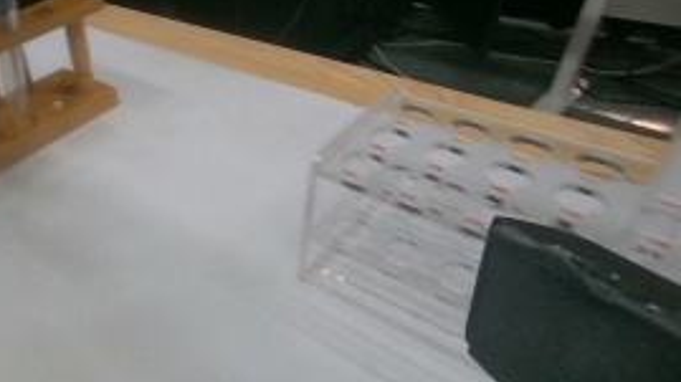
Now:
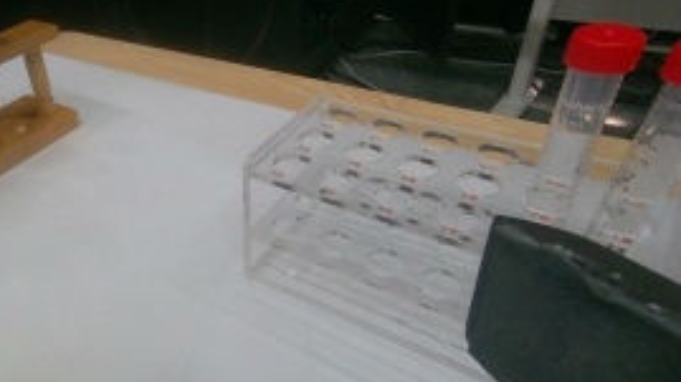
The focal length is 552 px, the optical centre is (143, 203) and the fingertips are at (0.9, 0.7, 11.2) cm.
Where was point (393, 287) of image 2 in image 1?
[463, 302]
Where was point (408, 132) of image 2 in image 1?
[493, 136]
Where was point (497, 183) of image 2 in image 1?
[598, 198]
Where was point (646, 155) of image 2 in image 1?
out of view
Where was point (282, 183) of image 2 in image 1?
[352, 183]
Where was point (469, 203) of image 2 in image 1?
[568, 217]
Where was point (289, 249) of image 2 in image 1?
[350, 253]
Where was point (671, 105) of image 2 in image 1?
out of view
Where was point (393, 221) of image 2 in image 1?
[470, 231]
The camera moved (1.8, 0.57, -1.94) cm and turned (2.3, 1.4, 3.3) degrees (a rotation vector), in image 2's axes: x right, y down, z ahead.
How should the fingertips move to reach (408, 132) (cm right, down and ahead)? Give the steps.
In image 1: (493, 136)
Lens distortion: small
Without the rotation = (493, 136) rotated by (-2.3, -1.4, -3.3) degrees = (469, 140)
Shift in x = 469 − 408 = 61 px
Pixels from centre = 469 − 143 = 326 px
Depth = (focal length × move right − pixels from centre × move ahead) ÷ shift = (552 × 1.8 − 326 × (-1.94)) ÷ 61 = (993.6 − (-632.44)) ÷ 61 = 1626.04 ÷ 61 = 26.7 cm
Right of the camera = (x − centre x) × depth ÷ focal length = (408 − 143) × 26.7 ÷ 552 = 12.8 cm
Down from the camera = (y − centre y) × depth ÷ focal length = (132 − 203) × 26.7 ÷ 552 = -3.4 cm
From the fingertips = (right, down, depth) − fingertips = (12.8, -3.4, 26.7) − (0.9, 0.7, 11.2) = (11.9, -4.1, 15.5) cm
Would the fingertips close on that exact spot? no
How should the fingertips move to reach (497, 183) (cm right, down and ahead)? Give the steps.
In image 1: (598, 198)
Lens distortion: small
Without the rotation = (598, 198) rotated by (-2.3, -1.4, -3.3) degrees = (575, 195)
Shift in x = 575 − 497 = 78 px
Pixels from centre = 575 − 143 = 432 px
Depth = (focal length × move right − pixels from centre × move ahead) ÷ shift = (552 × 1.8 − 432 × (-1.94)) ÷ 78 = (993.6 − (-838.08)) ÷ 78 = 1831.68 ÷ 78 = 23.5 cm
Right of the camera = (x − centre x) × depth ÷ focal length = (497 − 143) × 23.5 ÷ 552 = 15.1 cm
Down from the camera = (y − centre y) × depth ÷ focal length = (183 − 203) × 23.5 ÷ 552 = -0.9 cm
From the fingertips = (right, down, depth) − fingertips = (15.1, -0.9, 23.5) − (0.9, 0.7, 11.2) = (14.2, -1.6, 12.3) cm
Would the fingertips close on that exact spot? no
